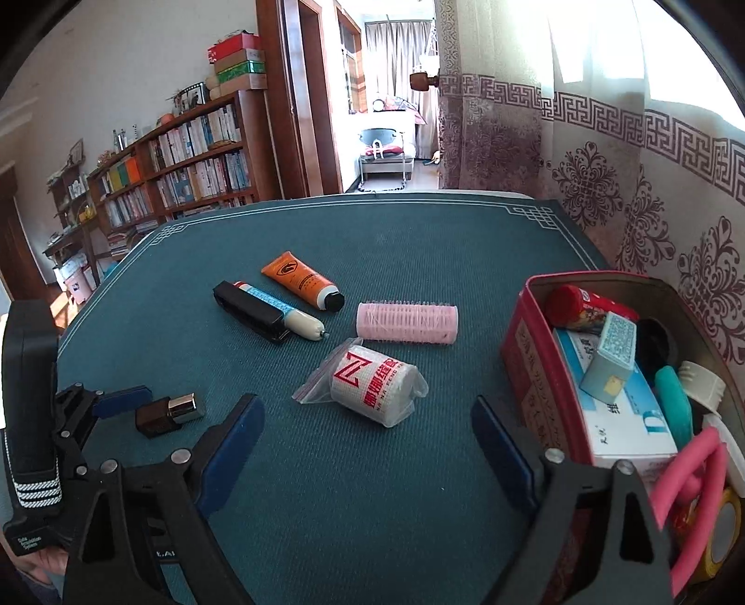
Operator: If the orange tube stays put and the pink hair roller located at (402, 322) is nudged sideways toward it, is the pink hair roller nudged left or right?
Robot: left
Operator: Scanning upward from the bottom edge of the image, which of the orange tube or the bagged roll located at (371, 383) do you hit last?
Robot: the orange tube
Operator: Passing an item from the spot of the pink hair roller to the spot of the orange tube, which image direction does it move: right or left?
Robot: left
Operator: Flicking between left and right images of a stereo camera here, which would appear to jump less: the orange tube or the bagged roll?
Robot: the orange tube
